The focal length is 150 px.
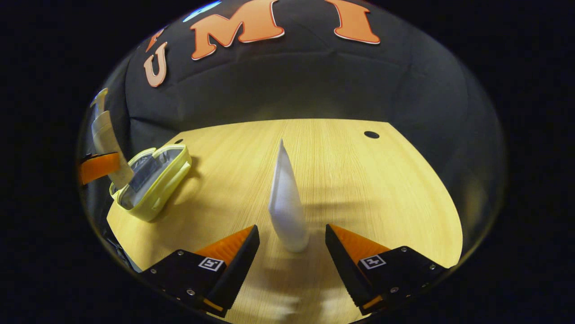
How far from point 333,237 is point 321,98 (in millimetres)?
500

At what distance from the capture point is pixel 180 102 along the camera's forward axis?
0.462 metres

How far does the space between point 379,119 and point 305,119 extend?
0.324 metres

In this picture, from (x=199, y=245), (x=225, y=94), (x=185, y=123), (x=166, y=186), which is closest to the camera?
(x=199, y=245)

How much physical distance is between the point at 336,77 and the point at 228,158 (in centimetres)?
45.7

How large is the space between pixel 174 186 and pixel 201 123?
1.459ft

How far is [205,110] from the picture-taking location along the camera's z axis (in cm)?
52.2

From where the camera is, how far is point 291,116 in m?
0.543

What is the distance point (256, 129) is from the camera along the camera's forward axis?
514 mm

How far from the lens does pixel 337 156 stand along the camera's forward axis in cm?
35.9

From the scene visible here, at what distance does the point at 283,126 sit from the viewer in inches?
20.35

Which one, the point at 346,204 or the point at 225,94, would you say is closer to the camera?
the point at 346,204

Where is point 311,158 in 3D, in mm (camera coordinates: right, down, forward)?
(58, -23, 362)

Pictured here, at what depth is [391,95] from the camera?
1.249 ft

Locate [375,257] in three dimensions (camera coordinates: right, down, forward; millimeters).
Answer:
(60, 71, 65)

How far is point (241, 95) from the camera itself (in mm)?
469

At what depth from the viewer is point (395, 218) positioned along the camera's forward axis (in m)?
0.198

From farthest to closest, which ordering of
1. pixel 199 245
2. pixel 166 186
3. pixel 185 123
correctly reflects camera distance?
pixel 185 123 → pixel 166 186 → pixel 199 245

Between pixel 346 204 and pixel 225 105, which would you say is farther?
pixel 225 105

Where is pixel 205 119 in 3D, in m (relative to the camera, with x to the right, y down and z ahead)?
(-0.389, -0.249, 0.566)

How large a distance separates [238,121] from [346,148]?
457mm

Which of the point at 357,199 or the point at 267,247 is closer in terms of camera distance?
the point at 267,247

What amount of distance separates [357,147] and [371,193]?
0.179m
